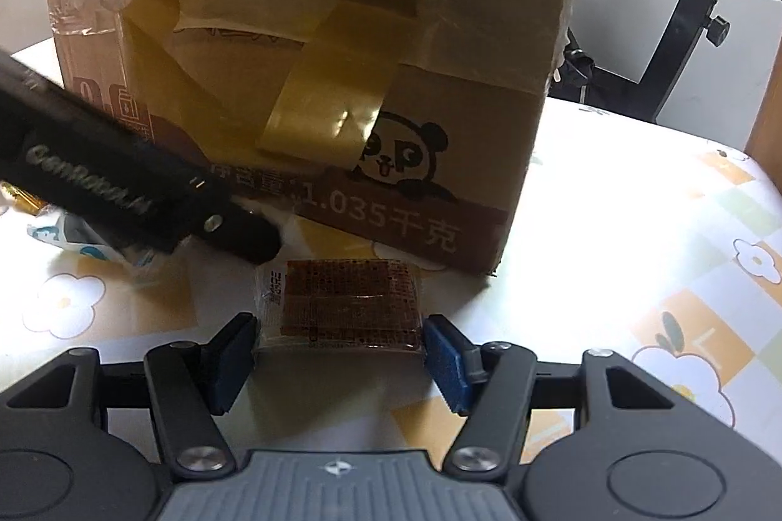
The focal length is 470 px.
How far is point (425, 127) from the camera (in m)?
0.16
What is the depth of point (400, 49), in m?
0.14
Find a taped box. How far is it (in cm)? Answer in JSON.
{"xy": [316, 4], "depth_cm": 15.6}
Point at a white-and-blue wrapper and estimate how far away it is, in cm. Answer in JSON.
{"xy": [91, 244], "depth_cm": 19.1}
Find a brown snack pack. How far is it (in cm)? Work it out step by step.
Location: (341, 309)
Edge pixels: (257, 305), (419, 305)
Apparent span = 419 - 257 = 162 px
Real span ≈ 5.2 cm
Distance = focal length * real span / apparent span = 470 * 5.2 / 162 = 15.1 cm
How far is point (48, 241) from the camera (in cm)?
19.7
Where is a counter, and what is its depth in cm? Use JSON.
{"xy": [653, 247], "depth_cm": 21.4}
